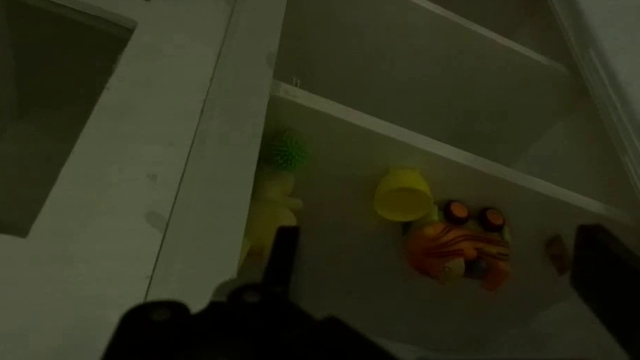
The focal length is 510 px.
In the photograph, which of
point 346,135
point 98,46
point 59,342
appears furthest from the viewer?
point 346,135

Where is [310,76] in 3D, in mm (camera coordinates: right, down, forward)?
(-14, -164, 804)

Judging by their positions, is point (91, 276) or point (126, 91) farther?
point (126, 91)

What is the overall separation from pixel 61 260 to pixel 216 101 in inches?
6.28

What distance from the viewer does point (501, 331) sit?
0.778m

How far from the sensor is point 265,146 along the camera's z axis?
49.4 cm

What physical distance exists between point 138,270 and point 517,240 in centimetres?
46.9

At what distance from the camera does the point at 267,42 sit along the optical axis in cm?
43.5

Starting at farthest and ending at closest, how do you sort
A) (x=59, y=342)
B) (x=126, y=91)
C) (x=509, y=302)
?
1. (x=509, y=302)
2. (x=126, y=91)
3. (x=59, y=342)

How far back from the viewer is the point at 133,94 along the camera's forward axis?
320 millimetres

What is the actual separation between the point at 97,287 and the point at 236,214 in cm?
9.5

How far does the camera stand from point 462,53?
0.751m

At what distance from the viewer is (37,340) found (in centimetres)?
22.5

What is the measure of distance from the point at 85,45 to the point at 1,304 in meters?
0.225

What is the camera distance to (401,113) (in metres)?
0.848

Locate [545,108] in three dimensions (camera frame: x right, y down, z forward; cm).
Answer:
(36.7, -11.6, 81.4)

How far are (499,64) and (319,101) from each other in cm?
40.7

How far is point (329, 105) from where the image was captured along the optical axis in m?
0.475

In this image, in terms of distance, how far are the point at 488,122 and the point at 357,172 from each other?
1.361ft

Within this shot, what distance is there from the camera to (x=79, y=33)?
380mm

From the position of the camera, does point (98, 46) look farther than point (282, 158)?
No

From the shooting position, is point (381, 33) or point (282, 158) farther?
point (381, 33)

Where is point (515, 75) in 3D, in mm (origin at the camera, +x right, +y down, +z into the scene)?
(302, -161, 772)
